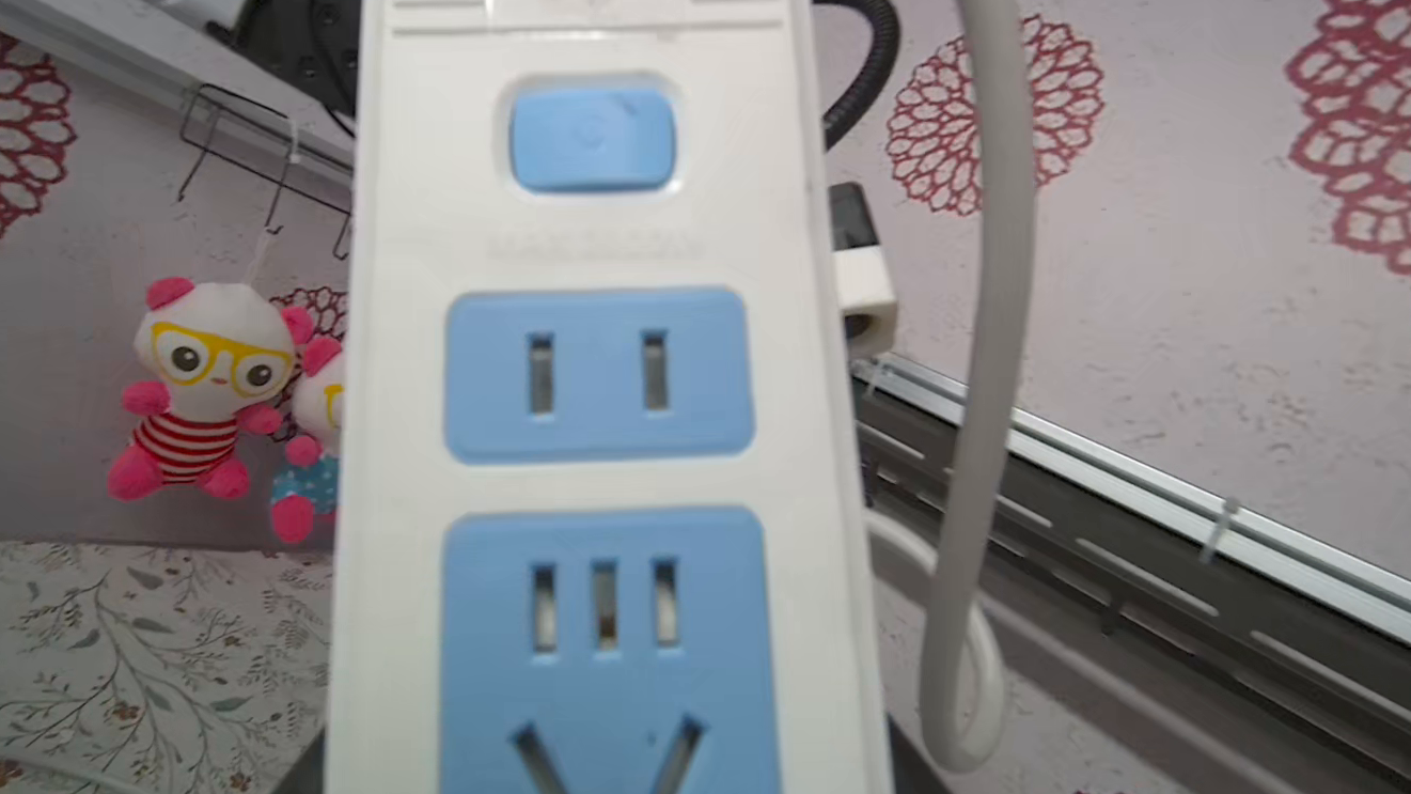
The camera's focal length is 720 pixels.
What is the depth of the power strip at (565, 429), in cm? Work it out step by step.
Physical size ≈ 5.6 cm
Opposite edges: (347, 429), (852, 429)
Size in the image = 852 - 347 = 505 px
Distance from the camera = focal length · physical size / size in the image = 720 · 5.6 / 505 = 8.0 cm
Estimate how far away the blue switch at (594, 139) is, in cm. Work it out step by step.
Physical size ≈ 2.0 cm
Opposite edges: (511, 139), (674, 139)
Size in the image = 674 - 511 = 163 px
Distance from the camera = focal length · physical size / size in the image = 720 · 2.0 / 163 = 8.8 cm
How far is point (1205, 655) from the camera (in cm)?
37.2
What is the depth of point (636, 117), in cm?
8.7
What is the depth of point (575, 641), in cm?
7.6
